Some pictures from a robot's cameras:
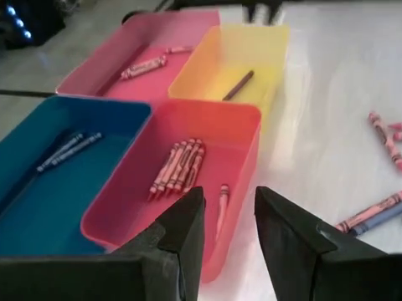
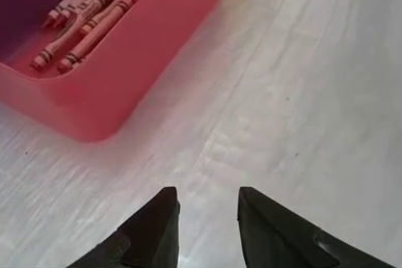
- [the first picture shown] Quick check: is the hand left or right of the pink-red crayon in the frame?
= left
